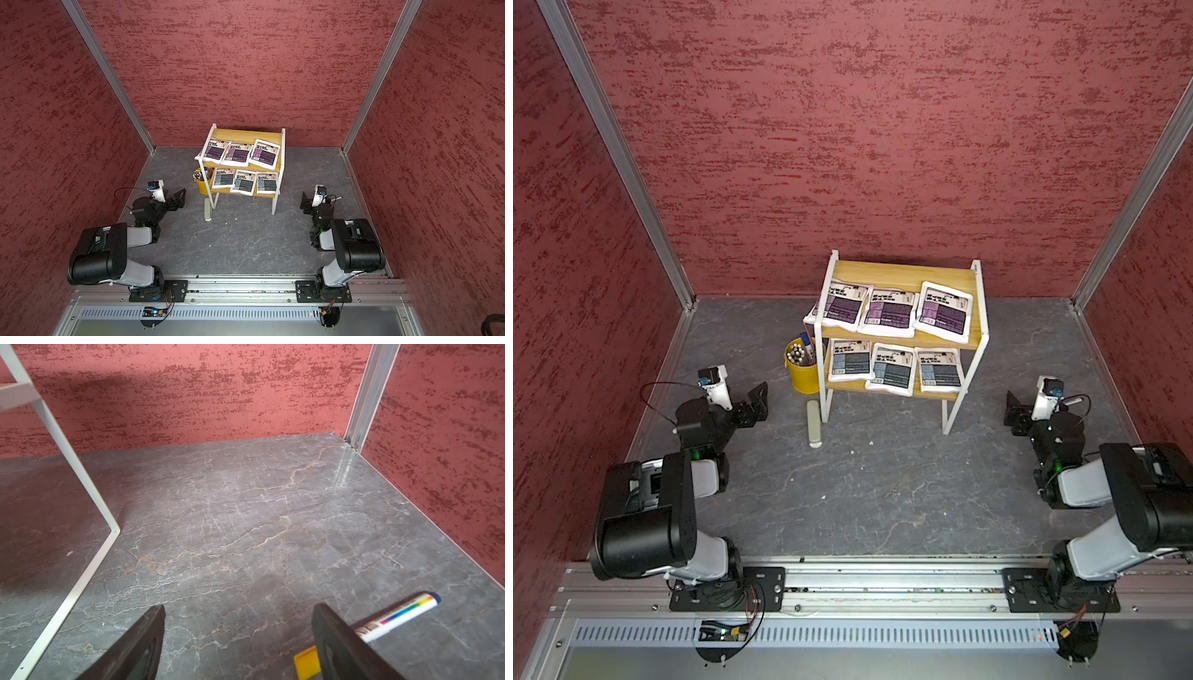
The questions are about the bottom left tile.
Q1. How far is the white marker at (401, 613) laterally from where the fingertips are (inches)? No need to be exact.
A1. 5 in to the right

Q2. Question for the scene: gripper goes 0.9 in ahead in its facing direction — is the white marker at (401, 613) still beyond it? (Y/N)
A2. Y

